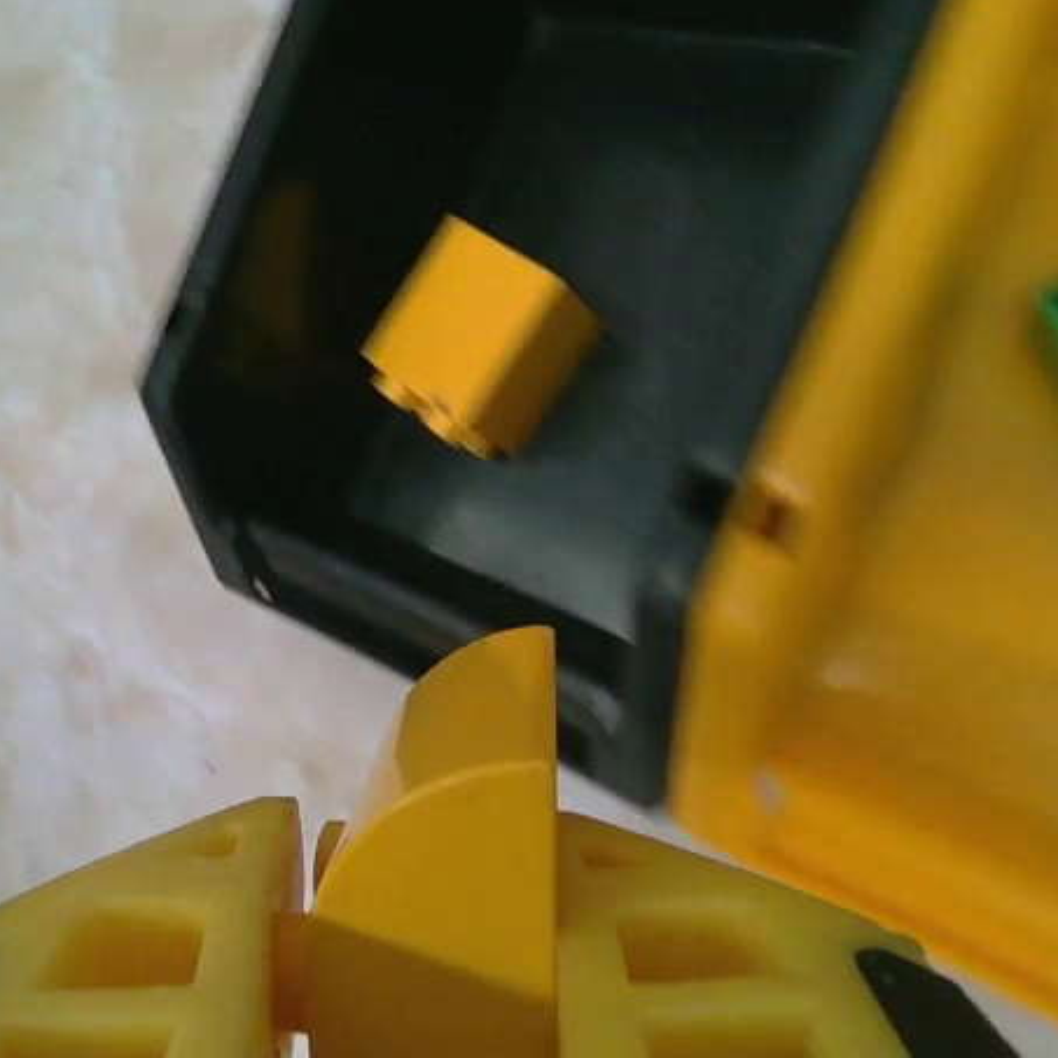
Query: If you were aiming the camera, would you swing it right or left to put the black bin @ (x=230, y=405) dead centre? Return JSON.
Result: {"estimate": "left"}
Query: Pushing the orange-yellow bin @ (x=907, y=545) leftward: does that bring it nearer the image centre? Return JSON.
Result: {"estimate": "yes"}
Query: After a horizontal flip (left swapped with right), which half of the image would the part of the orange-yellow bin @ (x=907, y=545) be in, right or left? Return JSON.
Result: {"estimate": "left"}
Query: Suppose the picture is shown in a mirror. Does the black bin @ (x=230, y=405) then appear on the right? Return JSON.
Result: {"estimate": "yes"}
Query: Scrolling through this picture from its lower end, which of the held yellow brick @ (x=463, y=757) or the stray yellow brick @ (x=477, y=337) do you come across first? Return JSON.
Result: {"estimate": "the held yellow brick"}
